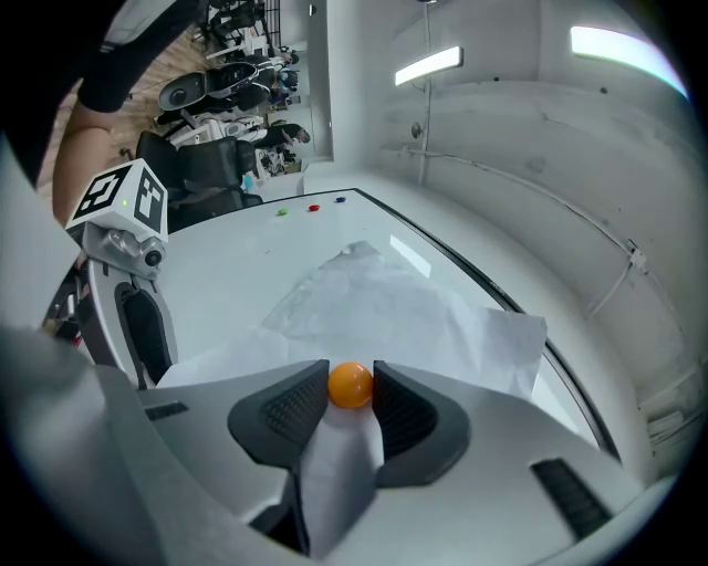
Question: Measured from the camera, is the paper located at x=376, y=300 farther than the surface at x=376, y=147? (Y/N)
Answer: N.

Question: Measured from the camera, is the surface at x=350, y=285 farther than the surface at x=386, y=343? (Y/N)
Answer: Y.

Question: Measured from the camera, is the surface at x=267, y=275 farther than the surface at x=276, y=165? (Y/N)
Answer: N.

Question: Measured from the camera, is the surface at x=405, y=169 farther than the surface at x=210, y=337? (Y/N)
Answer: Y.

Question: Judging from the image, how far is the surface at x=376, y=147 from the surface at x=386, y=343 in millimeters? A rough figure will do. Don't use digits.
Answer: Three thousand eight hundred forty-five millimetres.

